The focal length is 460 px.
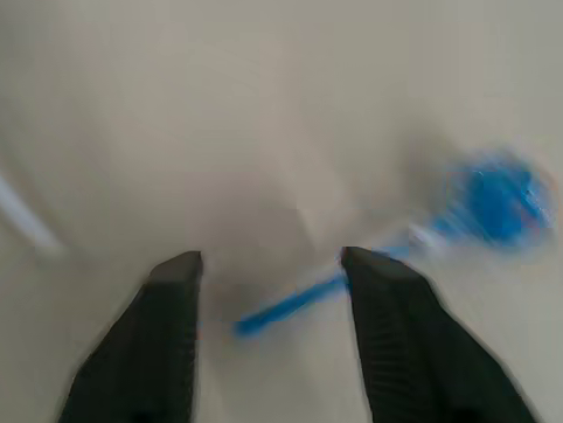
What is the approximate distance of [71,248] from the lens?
9.9cm

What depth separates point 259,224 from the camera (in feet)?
0.380

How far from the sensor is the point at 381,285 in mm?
77

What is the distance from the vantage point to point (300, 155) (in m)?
0.127

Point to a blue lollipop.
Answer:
(494, 198)

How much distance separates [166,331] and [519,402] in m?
0.051

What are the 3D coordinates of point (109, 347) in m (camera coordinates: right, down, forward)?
(-0.025, 0.020, 0.065)

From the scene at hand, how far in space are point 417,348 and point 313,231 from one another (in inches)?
2.20

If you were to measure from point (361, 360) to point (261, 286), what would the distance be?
0.030m

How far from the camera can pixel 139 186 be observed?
110 millimetres

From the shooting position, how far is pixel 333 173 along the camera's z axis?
12.7 centimetres

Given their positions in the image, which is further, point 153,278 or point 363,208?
point 363,208

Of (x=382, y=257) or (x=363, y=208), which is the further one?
(x=363, y=208)

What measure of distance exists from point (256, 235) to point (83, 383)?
5.9 centimetres

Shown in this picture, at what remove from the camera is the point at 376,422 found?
0.258ft

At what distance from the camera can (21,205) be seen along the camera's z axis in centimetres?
9.9

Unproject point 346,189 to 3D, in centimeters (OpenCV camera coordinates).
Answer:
(1.7, -0.6, 12.6)
